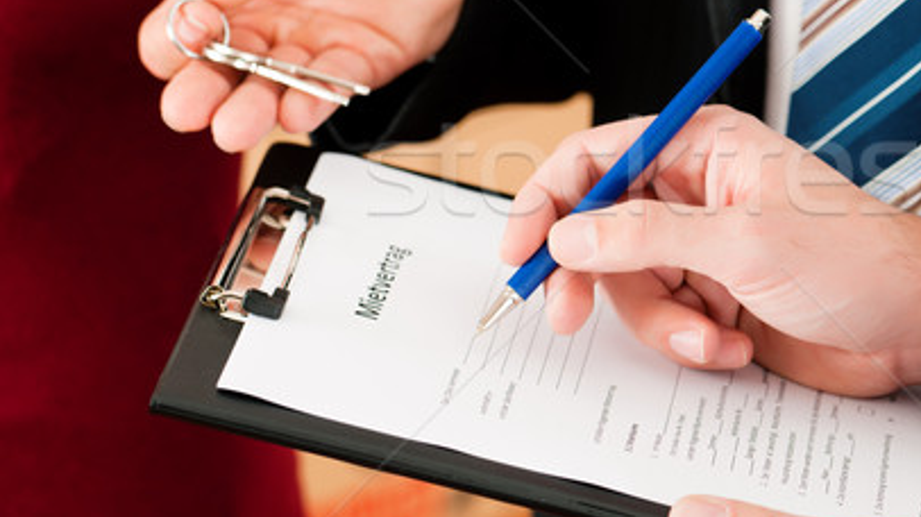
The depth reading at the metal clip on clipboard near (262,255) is 585 mm.
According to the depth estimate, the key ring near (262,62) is 636 mm from the camera.
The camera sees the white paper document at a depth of 576 mm.
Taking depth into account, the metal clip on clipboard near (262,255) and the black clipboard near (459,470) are 103 mm apart.
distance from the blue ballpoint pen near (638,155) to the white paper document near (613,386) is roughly 74 mm
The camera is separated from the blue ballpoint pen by 589 mm.
